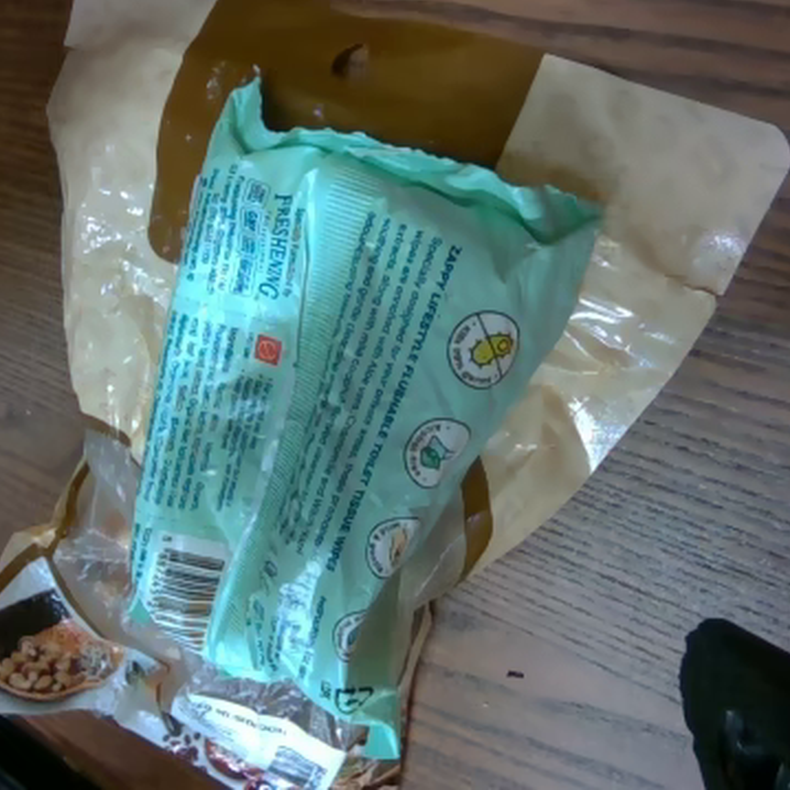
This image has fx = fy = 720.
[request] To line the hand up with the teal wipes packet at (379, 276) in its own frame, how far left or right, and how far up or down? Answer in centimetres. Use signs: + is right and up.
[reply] [0.6, 3.9]
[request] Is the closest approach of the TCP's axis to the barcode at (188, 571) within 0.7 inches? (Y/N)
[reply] N.
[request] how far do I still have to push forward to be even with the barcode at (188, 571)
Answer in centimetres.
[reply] 4.8
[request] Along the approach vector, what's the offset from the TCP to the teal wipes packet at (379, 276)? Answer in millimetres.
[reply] 45
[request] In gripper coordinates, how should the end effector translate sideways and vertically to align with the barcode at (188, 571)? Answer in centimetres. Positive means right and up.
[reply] [-3.2, -2.6]
